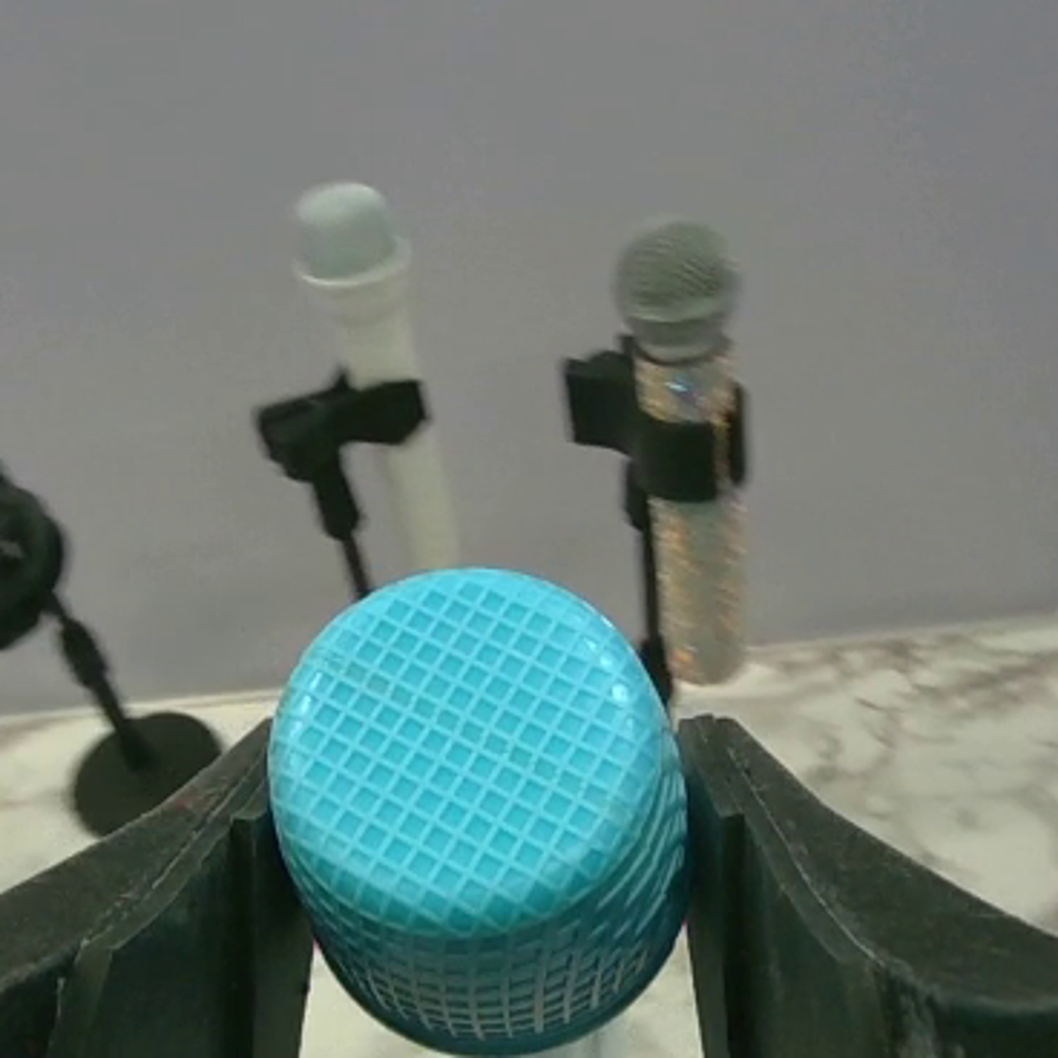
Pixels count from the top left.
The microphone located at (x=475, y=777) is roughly 1.9 inches across.
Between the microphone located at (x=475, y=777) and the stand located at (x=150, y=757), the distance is 28.9 inches.
